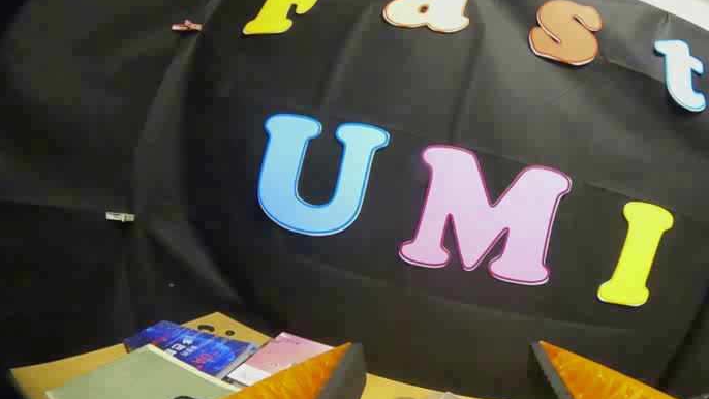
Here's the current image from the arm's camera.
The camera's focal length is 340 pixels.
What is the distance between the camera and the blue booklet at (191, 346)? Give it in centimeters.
61.5 centimeters, roughly.
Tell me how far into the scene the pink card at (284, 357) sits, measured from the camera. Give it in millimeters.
Approximately 616 millimeters.
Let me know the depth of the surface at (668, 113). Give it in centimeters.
Close to 56.4 centimeters.
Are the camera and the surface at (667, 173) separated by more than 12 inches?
Yes.
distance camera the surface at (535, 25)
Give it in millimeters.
Looks like 711 millimeters.
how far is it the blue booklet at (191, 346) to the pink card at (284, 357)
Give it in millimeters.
Roughly 220 millimeters.
